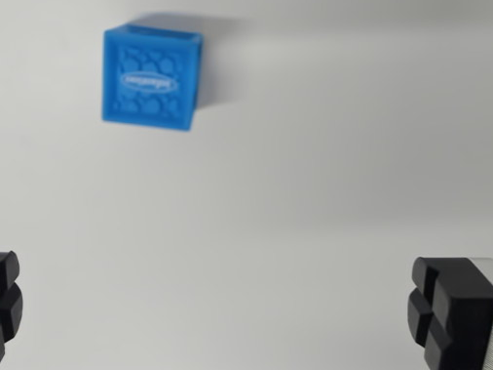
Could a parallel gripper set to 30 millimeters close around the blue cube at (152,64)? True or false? false
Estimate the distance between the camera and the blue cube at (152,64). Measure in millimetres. 286 millimeters
